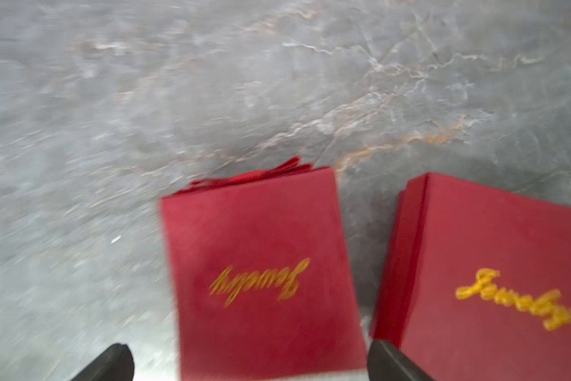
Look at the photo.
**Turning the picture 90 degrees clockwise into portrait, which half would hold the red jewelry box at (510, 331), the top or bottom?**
bottom

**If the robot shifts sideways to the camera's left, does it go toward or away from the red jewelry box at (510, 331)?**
away from

